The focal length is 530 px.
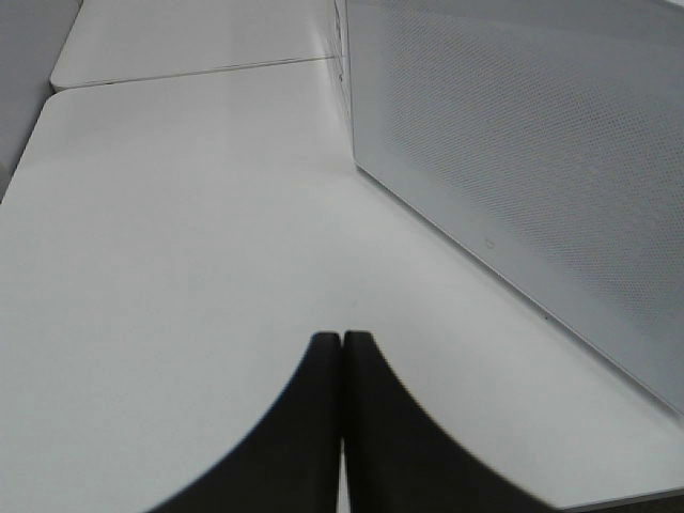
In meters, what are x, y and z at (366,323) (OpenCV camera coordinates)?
(0.021, 0.073, 0.425)

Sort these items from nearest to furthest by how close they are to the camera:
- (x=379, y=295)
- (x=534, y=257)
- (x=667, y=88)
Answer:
(x=667, y=88)
(x=534, y=257)
(x=379, y=295)

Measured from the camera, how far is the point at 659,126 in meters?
0.264

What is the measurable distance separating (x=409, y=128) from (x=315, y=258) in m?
0.140

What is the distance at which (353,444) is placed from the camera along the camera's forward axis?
0.092 m

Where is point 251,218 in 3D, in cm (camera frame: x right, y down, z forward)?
(-8.6, -1.4, 51.6)

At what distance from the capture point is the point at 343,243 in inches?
19.09

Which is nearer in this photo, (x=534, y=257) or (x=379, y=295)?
(x=534, y=257)

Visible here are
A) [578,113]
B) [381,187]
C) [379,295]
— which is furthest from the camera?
[381,187]

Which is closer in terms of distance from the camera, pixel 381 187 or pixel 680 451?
pixel 680 451

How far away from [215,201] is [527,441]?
35.4 centimetres

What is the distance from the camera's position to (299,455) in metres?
0.071

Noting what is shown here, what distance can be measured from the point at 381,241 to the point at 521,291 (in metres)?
0.128

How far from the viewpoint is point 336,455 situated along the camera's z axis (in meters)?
0.075

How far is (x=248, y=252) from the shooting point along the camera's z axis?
19.09 inches

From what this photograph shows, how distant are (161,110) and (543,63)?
488 millimetres

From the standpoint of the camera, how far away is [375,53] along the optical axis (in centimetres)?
42.5

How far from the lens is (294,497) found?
60mm

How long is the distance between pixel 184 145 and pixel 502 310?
389 mm

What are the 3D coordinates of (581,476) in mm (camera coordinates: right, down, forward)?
(154, 154, 339)

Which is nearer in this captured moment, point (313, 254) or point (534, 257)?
point (534, 257)

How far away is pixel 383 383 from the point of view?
0.304 feet

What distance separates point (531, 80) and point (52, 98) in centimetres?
61.6
